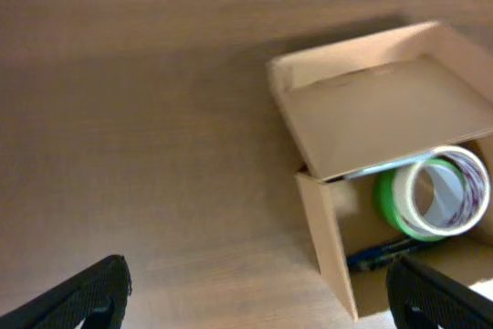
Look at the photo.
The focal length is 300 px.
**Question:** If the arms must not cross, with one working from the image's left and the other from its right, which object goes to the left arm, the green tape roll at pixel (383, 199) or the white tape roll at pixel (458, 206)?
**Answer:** the green tape roll

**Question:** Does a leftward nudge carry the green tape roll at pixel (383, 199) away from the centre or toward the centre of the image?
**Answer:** toward the centre

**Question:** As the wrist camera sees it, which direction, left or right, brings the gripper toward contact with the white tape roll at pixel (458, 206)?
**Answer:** right

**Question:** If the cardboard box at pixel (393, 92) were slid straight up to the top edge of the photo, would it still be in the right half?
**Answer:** yes

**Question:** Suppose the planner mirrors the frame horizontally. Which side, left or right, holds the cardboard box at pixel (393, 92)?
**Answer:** left

